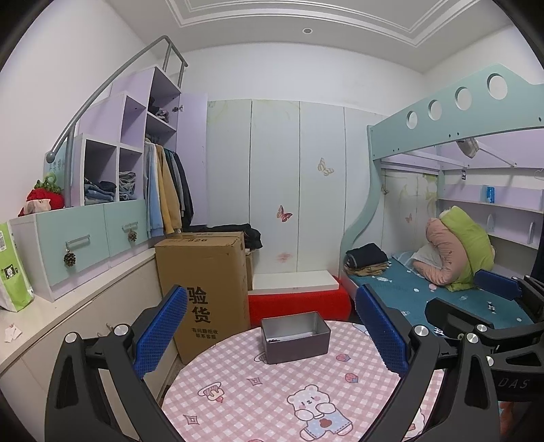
Ranking point [329, 361] and point [208, 266] by depth, the farther comes out as point [208, 266].
From the viewpoint of this photo, point [400, 116] is 42.7 inches away.
The distance separating point [141, 277] and point [400, 116] is roughly 71.2 inches.
The distance between the lens and point [136, 265] is 32.2 inches.
Point [276, 95] has a depth from the camera of 60.6 inches.
